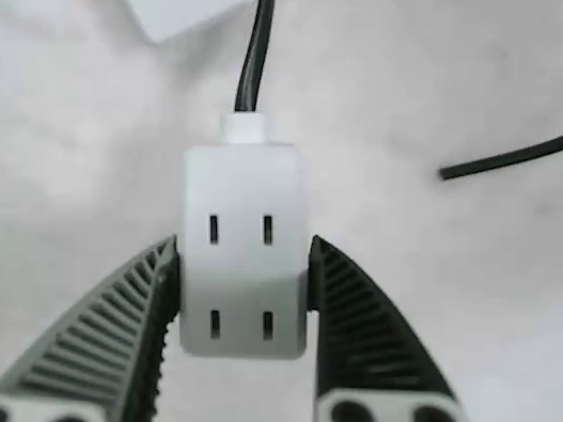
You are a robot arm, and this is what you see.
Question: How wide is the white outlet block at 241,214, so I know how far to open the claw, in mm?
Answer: 29 mm

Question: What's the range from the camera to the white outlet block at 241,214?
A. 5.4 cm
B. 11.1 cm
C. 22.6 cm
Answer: B. 11.1 cm

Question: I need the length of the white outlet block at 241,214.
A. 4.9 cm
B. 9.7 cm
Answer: A. 4.9 cm

